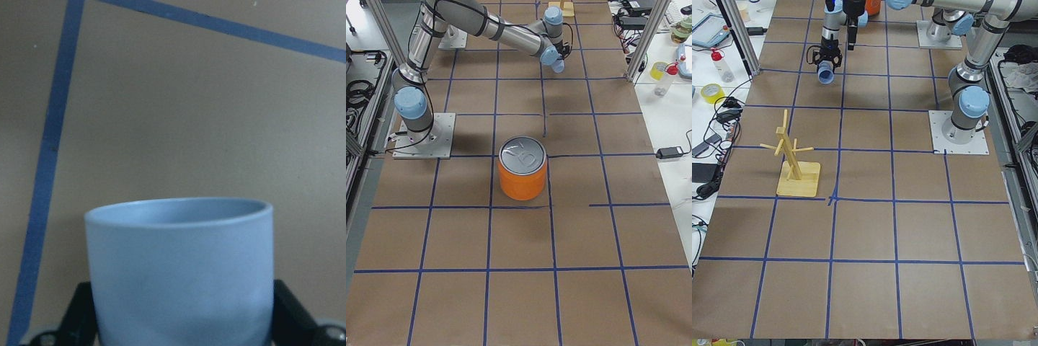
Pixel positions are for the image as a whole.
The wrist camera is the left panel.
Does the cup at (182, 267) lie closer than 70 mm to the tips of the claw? yes
